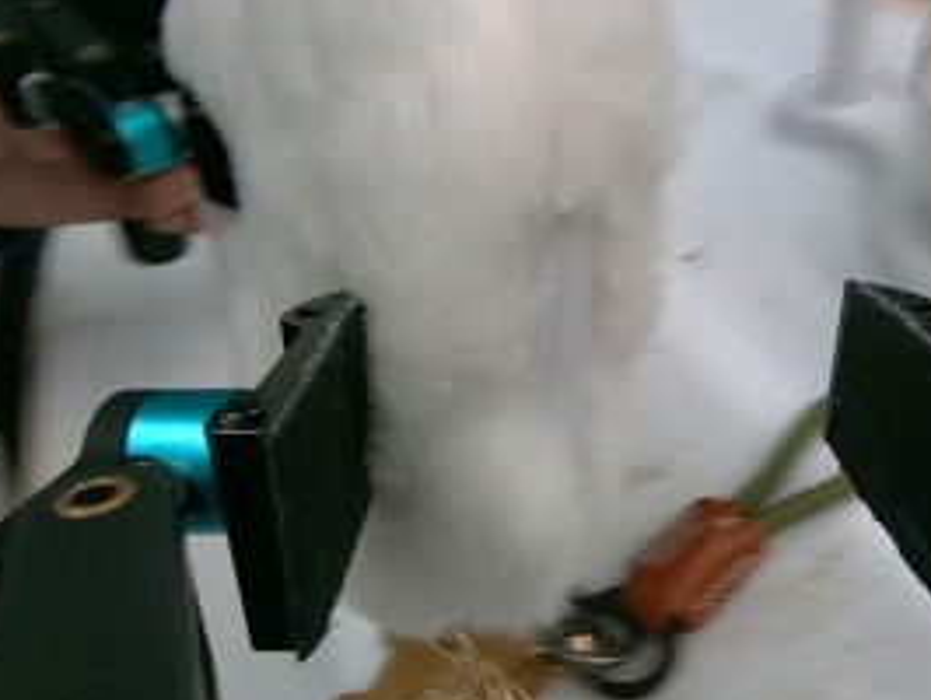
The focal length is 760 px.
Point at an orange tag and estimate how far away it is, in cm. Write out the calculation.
Location: (701, 554)
Endpoints: (636, 622), (742, 515)
Apparent size = sqrt((742 - 636)**2 + (622 - 515)**2) = 151 px
True size ~ 3.9 cm
Depth = focal length * true size / apparent size = 760 * 3.9 / 151 = 19.6 cm
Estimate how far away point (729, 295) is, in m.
0.28
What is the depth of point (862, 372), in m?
0.11
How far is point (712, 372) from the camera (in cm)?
25.2
